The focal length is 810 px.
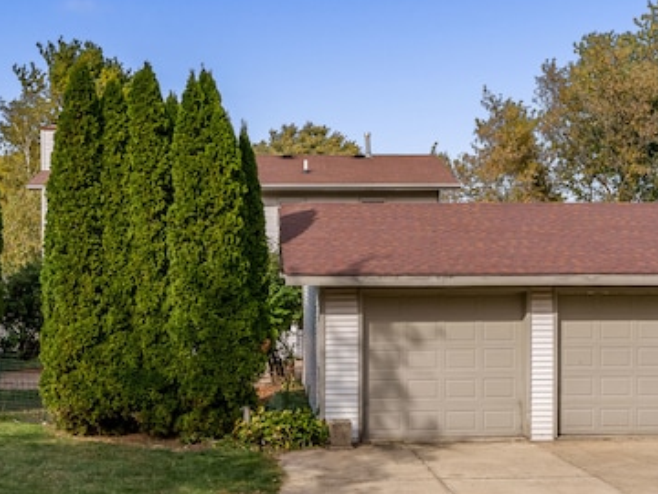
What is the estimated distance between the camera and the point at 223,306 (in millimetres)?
11355

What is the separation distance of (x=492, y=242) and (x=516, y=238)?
0.47 meters

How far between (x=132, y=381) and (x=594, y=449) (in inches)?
256

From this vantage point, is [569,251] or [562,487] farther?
[569,251]

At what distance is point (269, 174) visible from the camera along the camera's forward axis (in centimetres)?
2644

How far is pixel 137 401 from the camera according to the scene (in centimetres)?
1128

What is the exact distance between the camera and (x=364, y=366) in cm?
1160

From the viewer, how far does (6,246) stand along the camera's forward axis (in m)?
38.5

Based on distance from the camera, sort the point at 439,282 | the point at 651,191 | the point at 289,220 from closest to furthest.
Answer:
the point at 439,282 → the point at 289,220 → the point at 651,191

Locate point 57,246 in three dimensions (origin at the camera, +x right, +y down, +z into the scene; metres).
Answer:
(-3.92, -0.01, 11.54)

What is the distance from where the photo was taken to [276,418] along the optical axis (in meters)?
11.1

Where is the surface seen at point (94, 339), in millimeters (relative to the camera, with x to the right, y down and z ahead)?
(-3352, 1318, 11359)

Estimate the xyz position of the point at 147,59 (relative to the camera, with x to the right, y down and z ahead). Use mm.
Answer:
(-2729, -2800, 12155)

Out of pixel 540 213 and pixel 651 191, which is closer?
pixel 540 213

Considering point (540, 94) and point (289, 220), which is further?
point (540, 94)

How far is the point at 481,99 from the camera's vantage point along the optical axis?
36.0 meters

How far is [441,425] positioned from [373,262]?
102 inches

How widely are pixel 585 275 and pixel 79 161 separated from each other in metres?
7.43

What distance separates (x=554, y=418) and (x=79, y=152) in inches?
311

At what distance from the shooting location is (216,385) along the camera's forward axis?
1116cm

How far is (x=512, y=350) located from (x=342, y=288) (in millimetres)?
2736

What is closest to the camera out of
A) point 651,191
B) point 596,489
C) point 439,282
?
point 596,489

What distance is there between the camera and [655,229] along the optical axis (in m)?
13.5
